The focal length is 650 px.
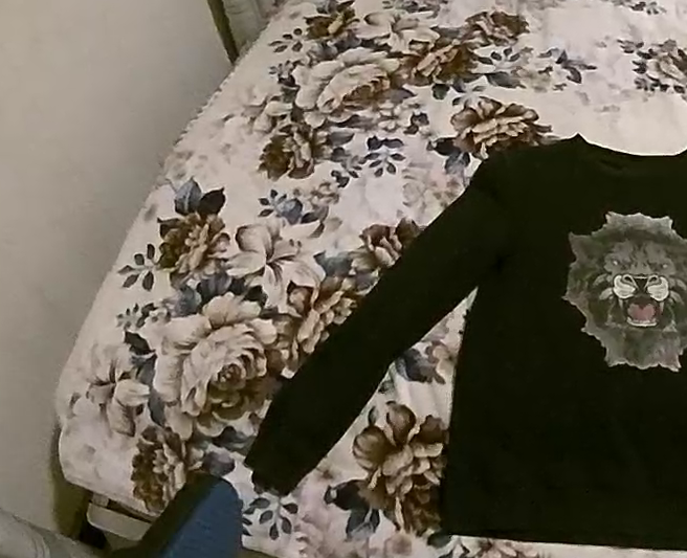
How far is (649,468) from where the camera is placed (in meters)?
0.640

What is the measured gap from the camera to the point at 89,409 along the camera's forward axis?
0.890 metres

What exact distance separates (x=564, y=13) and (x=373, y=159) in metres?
0.540

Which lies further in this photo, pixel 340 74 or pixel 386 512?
pixel 340 74

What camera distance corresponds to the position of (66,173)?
116.9 cm

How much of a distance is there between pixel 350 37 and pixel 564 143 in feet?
1.775

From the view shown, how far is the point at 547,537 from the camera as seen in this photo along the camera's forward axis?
2.114 ft

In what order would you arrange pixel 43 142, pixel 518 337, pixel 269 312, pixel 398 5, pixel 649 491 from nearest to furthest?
pixel 649 491 → pixel 518 337 → pixel 269 312 → pixel 43 142 → pixel 398 5

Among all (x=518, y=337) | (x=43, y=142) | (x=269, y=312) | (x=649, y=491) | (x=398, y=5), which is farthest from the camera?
(x=398, y=5)

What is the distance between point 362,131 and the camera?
106.7 centimetres

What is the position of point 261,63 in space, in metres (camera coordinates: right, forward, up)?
(-0.184, 1.263, 0.440)

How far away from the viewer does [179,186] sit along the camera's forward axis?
1.100 meters

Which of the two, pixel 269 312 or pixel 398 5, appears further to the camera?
pixel 398 5

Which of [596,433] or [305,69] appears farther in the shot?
[305,69]

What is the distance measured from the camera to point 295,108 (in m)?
1.148

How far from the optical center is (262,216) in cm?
101.1

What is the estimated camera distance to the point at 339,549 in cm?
71.6

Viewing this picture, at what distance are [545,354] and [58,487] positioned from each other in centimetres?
97.7

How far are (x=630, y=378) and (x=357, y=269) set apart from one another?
403 mm

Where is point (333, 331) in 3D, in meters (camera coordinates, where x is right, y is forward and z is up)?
(-0.014, 0.854, -0.070)

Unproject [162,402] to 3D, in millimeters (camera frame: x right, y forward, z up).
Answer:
(-260, 865, -170)

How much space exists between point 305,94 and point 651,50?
0.663 m

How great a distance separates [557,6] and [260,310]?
0.860 meters
